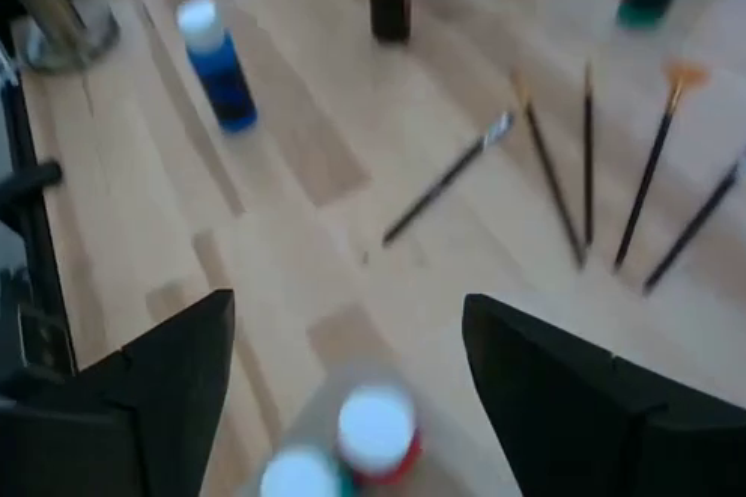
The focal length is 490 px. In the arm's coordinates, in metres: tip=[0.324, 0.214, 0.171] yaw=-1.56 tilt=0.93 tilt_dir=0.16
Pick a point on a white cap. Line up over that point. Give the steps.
White cap: at (376, 425)
Where the gripper would land: (379, 399)
Gap right in the picture ≈ -0.001 m
Gap up in the picture ≈ -0.009 m
Picture right, in the arm's axes = (cos(yaw), sin(yaw)) = (cos(-1.56), sin(-1.56)) = (0.011, -1.000)
Picture up, in the arm's axes = (-sin(yaw), cos(yaw)) = (1.000, 0.011)
Move = gap right * picture right + gap up * picture up = -0.001 * (0.011, -1.000) + (-0.009) * (1.000, 0.011) = (-0.009, 0.001) m
Target = tip + move = (0.324, 0.214) + (-0.009, 0.001) = (0.315, 0.215) m
Length of the move = sqrt((-0.009)^2 + 0.001^2) = 0.009 m
Lined up already (within 0.02 m)? 0.009 < 0.02, so yes
